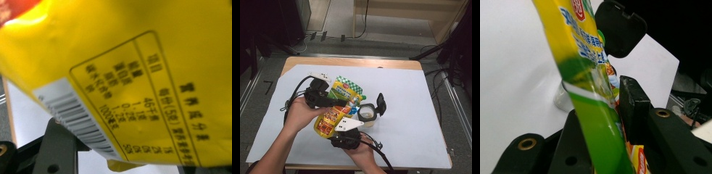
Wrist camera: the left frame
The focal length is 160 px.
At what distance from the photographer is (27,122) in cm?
18.7

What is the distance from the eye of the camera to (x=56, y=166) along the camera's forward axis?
59mm

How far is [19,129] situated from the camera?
182 millimetres

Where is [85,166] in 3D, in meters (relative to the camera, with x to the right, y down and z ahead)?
(-0.030, 0.078, 0.153)

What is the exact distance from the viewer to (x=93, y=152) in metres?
0.16

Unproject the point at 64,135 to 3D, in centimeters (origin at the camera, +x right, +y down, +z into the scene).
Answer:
(-2.5, 2.3, 7.4)

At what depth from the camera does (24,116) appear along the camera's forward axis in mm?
193

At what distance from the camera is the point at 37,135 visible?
17.5cm

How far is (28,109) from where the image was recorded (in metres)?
0.20

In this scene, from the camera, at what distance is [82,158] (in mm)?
158

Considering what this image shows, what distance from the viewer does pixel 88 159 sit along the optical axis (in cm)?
15.7
